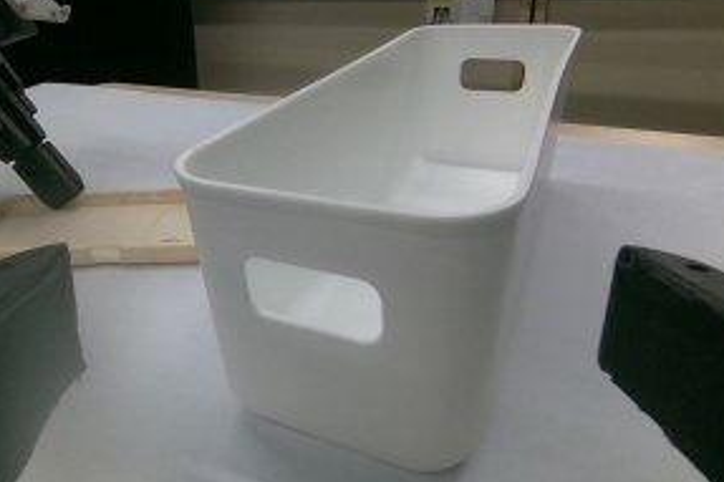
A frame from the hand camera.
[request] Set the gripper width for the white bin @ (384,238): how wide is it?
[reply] 9.4 centimetres
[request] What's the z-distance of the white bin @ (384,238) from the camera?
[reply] Roughly 13.0 centimetres.
